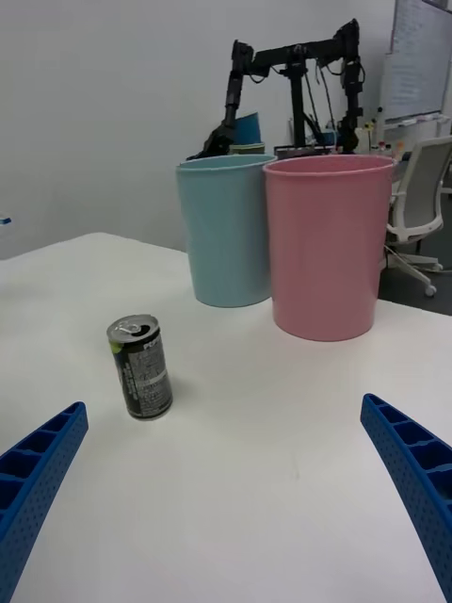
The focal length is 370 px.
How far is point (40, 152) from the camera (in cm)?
142.6
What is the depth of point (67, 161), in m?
1.509
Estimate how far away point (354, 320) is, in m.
0.490
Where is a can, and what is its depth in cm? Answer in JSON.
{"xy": [140, 366], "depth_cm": 36.7}
